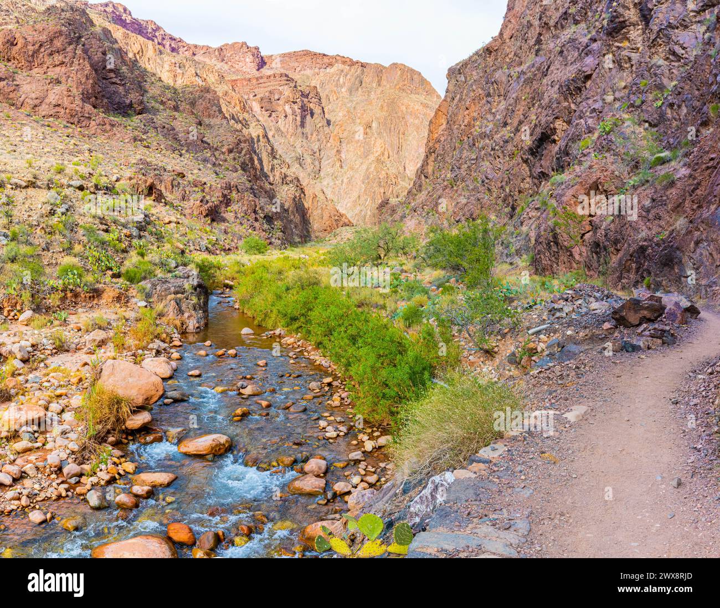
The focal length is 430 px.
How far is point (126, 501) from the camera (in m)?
6.232
